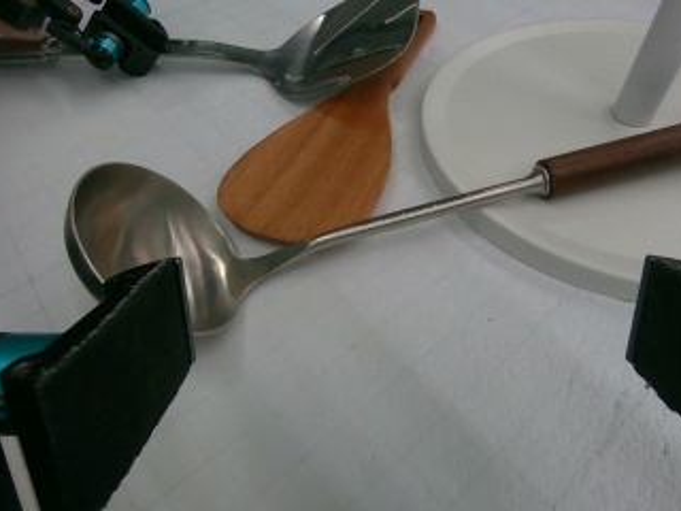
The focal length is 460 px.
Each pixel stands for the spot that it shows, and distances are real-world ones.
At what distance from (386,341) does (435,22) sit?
23.9 centimetres

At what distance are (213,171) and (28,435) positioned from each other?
0.648 feet

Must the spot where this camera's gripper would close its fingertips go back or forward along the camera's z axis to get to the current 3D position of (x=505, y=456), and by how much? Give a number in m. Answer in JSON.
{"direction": "forward", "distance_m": 0.030}

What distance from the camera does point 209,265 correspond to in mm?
186

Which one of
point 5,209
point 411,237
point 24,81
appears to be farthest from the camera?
point 24,81

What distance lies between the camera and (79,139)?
0.27 m

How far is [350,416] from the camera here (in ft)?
0.51

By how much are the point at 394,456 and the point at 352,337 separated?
0.147 ft

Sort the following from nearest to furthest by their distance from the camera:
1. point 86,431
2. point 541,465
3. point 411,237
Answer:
point 86,431 < point 541,465 < point 411,237

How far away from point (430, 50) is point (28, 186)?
247 mm

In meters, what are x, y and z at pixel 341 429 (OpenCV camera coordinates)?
(0.001, 0.057, 0.152)

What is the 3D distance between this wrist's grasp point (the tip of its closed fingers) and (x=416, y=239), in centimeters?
9.1

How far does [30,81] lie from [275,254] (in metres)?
0.25

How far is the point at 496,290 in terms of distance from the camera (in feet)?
0.59

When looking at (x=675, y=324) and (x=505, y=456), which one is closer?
(x=675, y=324)

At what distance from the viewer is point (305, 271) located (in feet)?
0.64

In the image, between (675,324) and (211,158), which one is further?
(211,158)

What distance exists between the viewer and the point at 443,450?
0.14 meters

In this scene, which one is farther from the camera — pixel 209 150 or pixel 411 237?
pixel 209 150

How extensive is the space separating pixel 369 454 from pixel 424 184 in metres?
0.13

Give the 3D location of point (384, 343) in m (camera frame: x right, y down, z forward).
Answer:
(0.016, 0.032, 0.170)

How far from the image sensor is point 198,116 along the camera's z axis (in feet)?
0.89

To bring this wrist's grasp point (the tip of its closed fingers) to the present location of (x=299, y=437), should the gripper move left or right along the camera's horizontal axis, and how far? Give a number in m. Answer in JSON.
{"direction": "left", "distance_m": 0.027}

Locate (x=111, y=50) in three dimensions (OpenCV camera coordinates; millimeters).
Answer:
(-136, -123, 280)

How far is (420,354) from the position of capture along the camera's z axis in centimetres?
16.6

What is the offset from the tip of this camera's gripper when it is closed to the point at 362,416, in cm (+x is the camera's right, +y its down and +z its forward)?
(-0.6, 4.7, 4.2)

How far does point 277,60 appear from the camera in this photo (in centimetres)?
28.5
